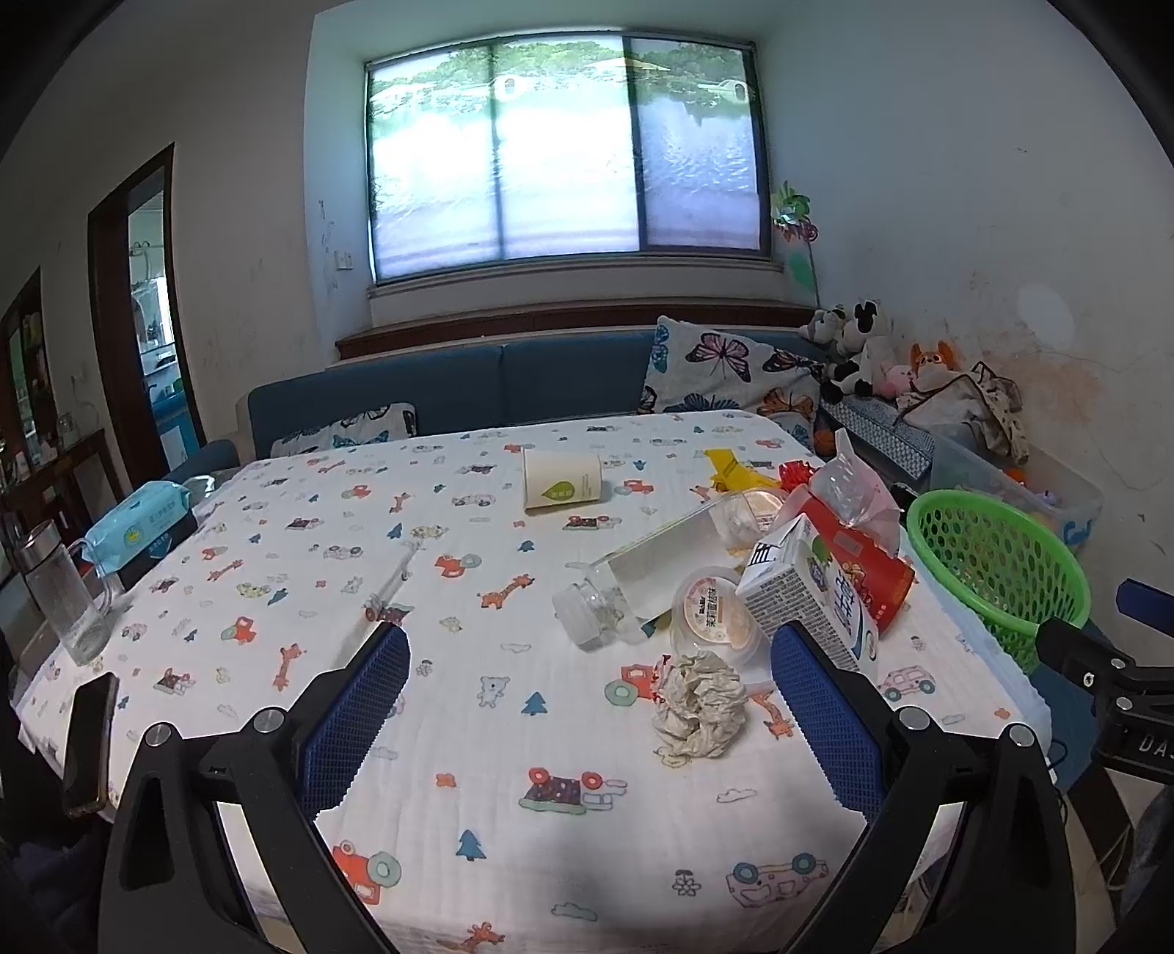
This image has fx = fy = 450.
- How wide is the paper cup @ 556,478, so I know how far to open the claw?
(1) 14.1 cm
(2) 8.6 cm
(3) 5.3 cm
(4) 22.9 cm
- (3)
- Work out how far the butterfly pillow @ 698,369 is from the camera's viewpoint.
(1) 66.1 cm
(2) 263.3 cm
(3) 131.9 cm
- (3)
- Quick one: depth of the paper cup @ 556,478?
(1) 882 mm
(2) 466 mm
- (2)
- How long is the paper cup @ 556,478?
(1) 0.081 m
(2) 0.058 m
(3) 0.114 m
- (1)
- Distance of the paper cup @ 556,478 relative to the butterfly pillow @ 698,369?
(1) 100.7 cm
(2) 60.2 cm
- (1)
